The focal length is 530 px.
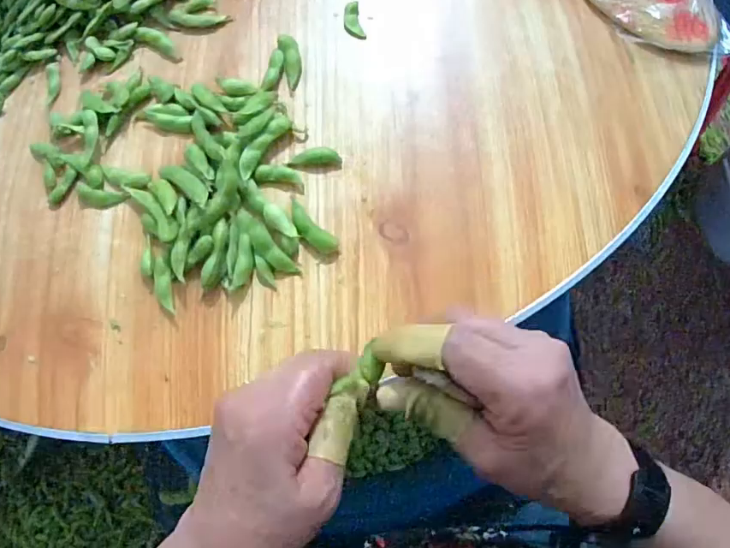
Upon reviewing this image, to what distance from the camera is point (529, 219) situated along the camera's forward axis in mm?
335

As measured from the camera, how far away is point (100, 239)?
0.337 meters

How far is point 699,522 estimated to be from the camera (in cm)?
27.0

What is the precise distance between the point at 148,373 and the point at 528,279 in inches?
9.92

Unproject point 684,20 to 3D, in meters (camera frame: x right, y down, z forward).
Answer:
(0.286, -0.236, 0.367)

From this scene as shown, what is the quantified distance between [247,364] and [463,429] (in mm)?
147

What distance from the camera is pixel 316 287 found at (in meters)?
0.327

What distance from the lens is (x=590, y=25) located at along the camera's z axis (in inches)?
15.07

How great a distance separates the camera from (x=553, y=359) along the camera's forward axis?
0.211 meters

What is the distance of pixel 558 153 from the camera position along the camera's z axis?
1.147ft

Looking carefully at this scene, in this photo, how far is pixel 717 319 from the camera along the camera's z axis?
1072mm

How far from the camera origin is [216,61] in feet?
1.232

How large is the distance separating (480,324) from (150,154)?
10.58 inches

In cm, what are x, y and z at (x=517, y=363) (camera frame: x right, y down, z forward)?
(6.3, 3.6, 20.8)

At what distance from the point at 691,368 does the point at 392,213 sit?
106.4 cm

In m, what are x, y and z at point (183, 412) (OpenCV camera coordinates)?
(-0.113, 0.085, 0.306)
